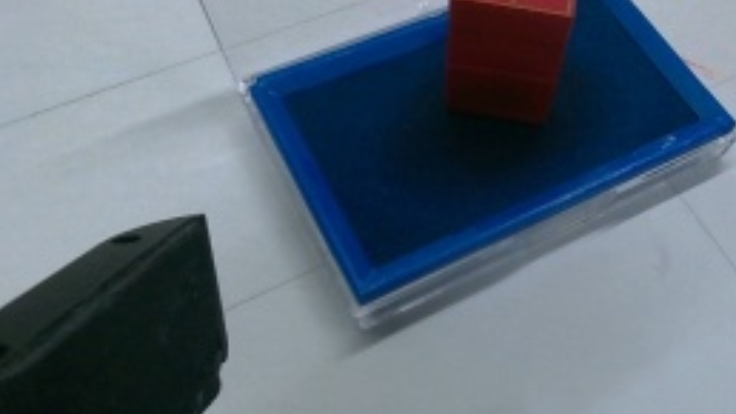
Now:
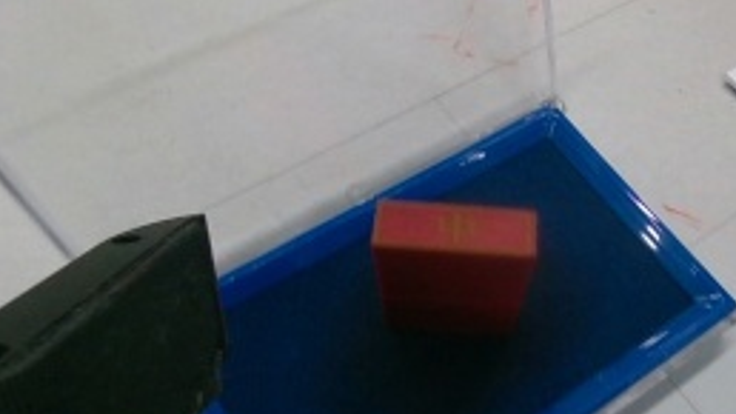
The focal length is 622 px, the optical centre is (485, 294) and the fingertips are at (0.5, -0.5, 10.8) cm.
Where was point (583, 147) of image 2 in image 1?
out of view
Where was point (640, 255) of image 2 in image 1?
[659, 81]
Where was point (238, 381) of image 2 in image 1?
[321, 137]
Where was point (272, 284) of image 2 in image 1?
[355, 71]
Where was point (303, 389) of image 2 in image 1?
[376, 146]
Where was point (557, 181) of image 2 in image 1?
[593, 19]
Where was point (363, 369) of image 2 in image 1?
[424, 138]
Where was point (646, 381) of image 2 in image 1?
[655, 171]
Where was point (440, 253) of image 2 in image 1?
[501, 8]
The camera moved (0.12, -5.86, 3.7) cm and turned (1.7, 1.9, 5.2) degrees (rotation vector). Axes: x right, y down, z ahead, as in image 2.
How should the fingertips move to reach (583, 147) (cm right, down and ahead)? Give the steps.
Match in image 1: out of view, so can't triangulate
Estimated depth ~ 18.3 cm
Right of the camera = (x - centre x) * depth / focal length = (583 - 485) * 18.3 / 622 = 2.9 cm
Down from the camera = (y - centre y) * depth / focal length = (147 - 294) * 18.3 / 622 = -4.3 cm
Offset = (right, down, depth) - fingertips = (2.9, -4.3, 18.3) - (0.5, -0.5, 10.8) = (2.4, -3.8, 7.5) cm
Would closing now pinch that exact spot? no
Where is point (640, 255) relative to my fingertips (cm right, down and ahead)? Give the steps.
Match in image 1: (659, 81)
Lens distortion: small
With the camera's turn undone = (659, 81) rotated by (-1.7, -1.9, -5.2) degrees = (617, 89)
Shift in y = 89 - 255 = -166 px
Pixels from centre = 89 - 294 = -205 px
Depth = (focal length * move down - pixels from centre * move ahead) / shift = (622 * (-5.86) - (-205) * 3.7) / (-166) = (-3644.92 - (-758.5)) / (-166) = -2886.42 / (-166) = 17.4 cm
Right of the camera = (x - centre x) * depth / focal length = (640 - 485) * 17.4 / 622 = 4.3 cm
Down from the camera = (y - centre y) * depth / focal length = (255 - 294) * 17.4 / 622 = -1.1 cm
Offset = (right, down, depth) - fingertips = (4.3, -1.1, 17.4) - (0.5, -0.5, 10.8) = (3.8, -0.6, 6.6) cm
Would closing now pinch that exact spot? no
